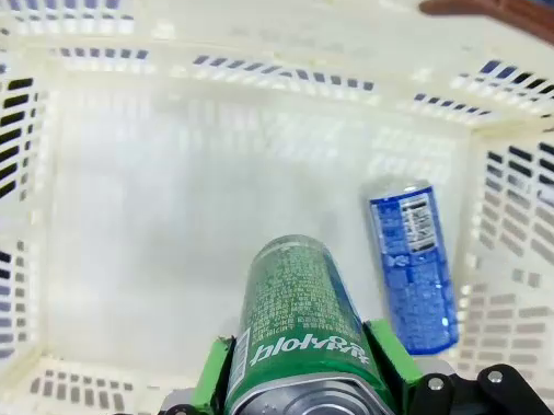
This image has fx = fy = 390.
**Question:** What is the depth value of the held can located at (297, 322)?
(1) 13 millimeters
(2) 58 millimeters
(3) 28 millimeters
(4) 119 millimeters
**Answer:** 4

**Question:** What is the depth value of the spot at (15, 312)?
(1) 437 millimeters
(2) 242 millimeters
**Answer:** 2

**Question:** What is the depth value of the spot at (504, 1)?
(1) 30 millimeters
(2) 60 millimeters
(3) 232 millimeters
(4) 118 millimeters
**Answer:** 4

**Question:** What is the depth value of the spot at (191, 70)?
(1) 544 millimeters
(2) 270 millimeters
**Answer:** 2

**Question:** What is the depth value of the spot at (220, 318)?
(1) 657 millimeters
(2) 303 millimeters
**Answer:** 2

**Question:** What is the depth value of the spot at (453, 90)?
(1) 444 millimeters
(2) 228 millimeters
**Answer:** 2

